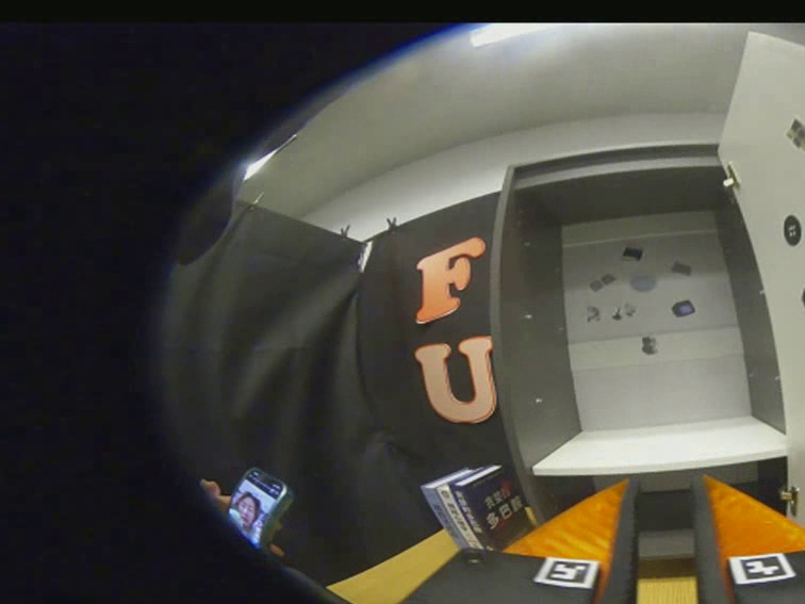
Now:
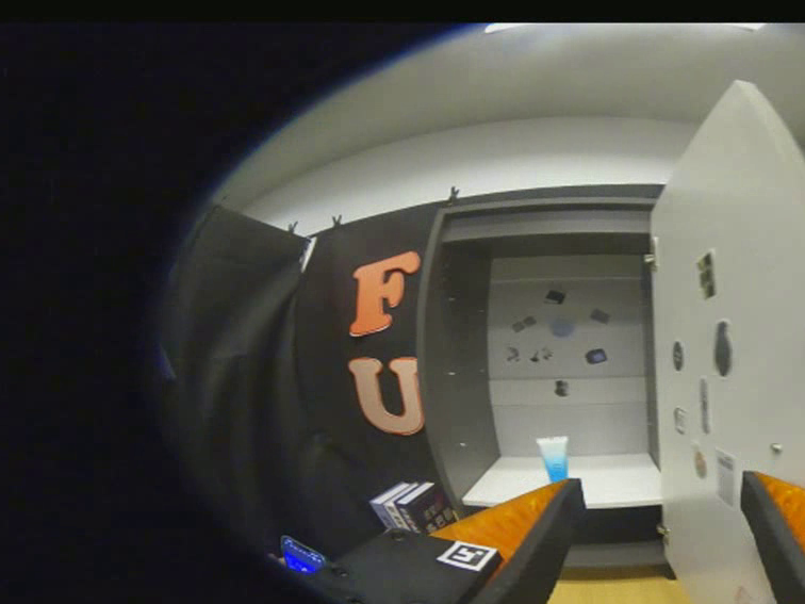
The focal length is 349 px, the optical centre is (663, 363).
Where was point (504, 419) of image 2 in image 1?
[586, 385]
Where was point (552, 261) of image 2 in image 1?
[624, 220]
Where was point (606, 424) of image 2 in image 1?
[700, 381]
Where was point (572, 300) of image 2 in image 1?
[650, 256]
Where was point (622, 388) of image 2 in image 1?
[714, 340]
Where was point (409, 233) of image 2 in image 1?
[470, 223]
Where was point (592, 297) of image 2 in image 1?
[671, 251]
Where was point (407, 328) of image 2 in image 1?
[477, 308]
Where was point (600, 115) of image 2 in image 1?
[637, 110]
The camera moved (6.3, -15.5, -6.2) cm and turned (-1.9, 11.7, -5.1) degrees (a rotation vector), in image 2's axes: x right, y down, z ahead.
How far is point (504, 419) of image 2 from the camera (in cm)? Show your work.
Same point in image 1: (586, 385)
Lens distortion: too large to triangulate
Depth by eye ~ 80.9 cm
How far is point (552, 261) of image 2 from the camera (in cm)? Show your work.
Same point in image 1: (624, 220)
Lens distortion: too large to triangulate
Depth by eye ~ 82.7 cm
